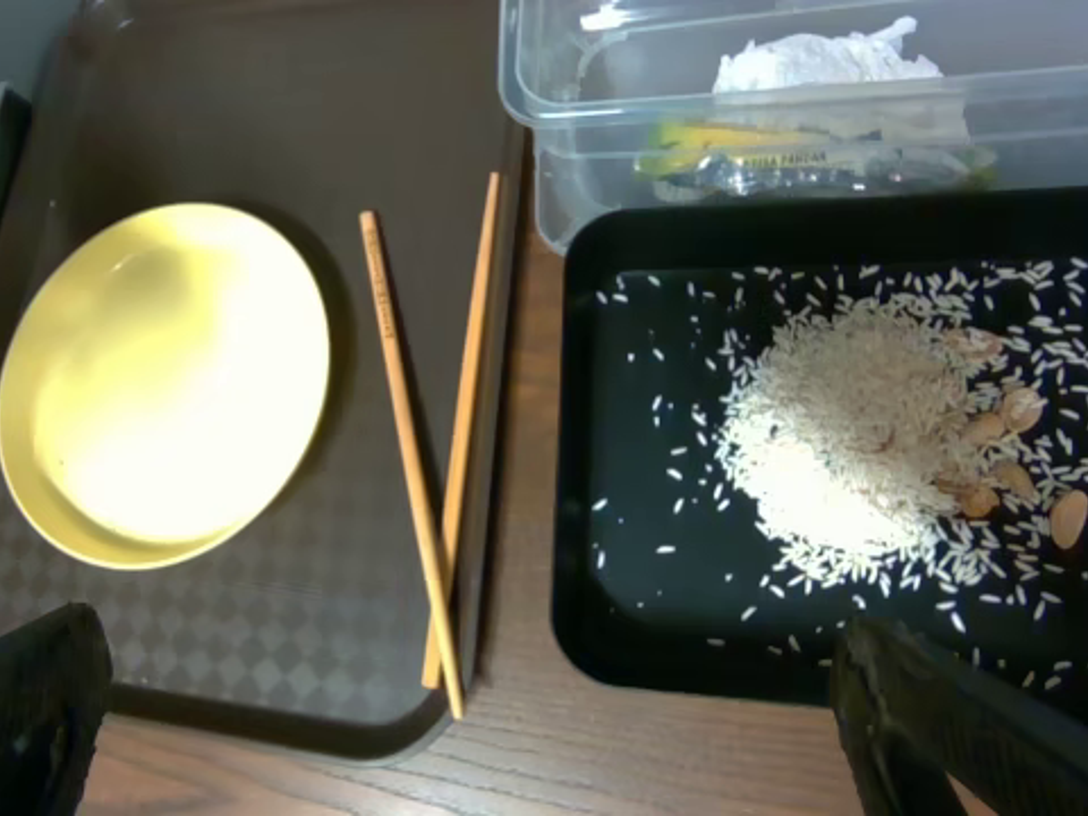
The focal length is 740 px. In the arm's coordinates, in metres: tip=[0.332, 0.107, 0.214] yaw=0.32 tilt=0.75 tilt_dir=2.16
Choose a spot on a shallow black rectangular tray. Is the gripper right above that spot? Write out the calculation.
Shallow black rectangular tray: pixel (644, 604)
Going straight down, the gripper lands at: (595, 642)
Offset right in the image ≈ 0.021 m
Offset up in the image ≈ 0.015 m
Image right, in the arm's axes = (cos(yaw), sin(yaw)) = (cos(0.32), sin(0.32)) = (0.949, 0.315)
Image up, in the arm's axes = (-sin(yaw), cos(yaw)) = (-0.315, 0.949)
Move = offset right × image right + offset up × image up = 0.021 × (0.949, 0.315) + 0.015 × (-0.315, 0.949) = (0.015, 0.021) m
Goal = tip + move = (0.332, 0.107) + (0.015, 0.021) = (0.347, 0.128) m
Distance to move = √(0.015² + 0.021²) = 0.026 m
Lined up (within 0.02 m)? 0.026 ≥ 0.02, so no
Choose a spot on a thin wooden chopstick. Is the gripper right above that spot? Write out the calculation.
Thin wooden chopstick: pixel (425, 522)
Going straight down, the gripper lands at: (595, 642)
Offset right in the image ≈ -0.071 m
Offset up in the image ≈ 0.050 m
Image right, in the arm's axes = (cos(yaw), sin(yaw)) = (cos(0.32), sin(0.32)) = (0.949, 0.315)
Image up, in the arm's axes = (-sin(yaw), cos(yaw)) = (-0.315, 0.949)
Move = offset right × image right + offset up × image up = -0.071 × (0.949, 0.315) + 0.050 × (-0.315, 0.949) = (-0.083, 0.025) m
Goal = tip + move = (0.332, 0.107) + (-0.083, 0.025) = (0.249, 0.132) m
Distance to move = √((-0.083)² + 0.025²) = 0.087 m
Lined up (within 0.02 m)? 0.087 ≥ 0.02, so no
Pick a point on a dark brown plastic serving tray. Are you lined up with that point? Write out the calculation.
Dark brown plastic serving tray: pixel (298, 112)
Going straight down, the gripper lands at: (595, 642)
Offset right in the image ≈ -0.148 m
Offset up in the image ≈ 0.276 m
Image right, in the arm's axes = (cos(yaw), sin(yaw)) = (cos(0.32), sin(0.32)) = (0.949, 0.315)
Image up, in the arm's axes = (-sin(yaw), cos(yaw)) = (-0.315, 0.949)
Move = offset right × image right + offset up × image up = -0.148 × (0.949, 0.315) + 0.276 × (-0.315, 0.949) = (-0.227, 0.215) m
Goal = tip + move = (0.332, 0.107) + (-0.227, 0.215) = (0.105, 0.322) m
Distance to move = √((-0.227)² + 0.215²) = 0.313 m
Lined up (within 0.02 m)? 0.313 ≥ 0.02, so no
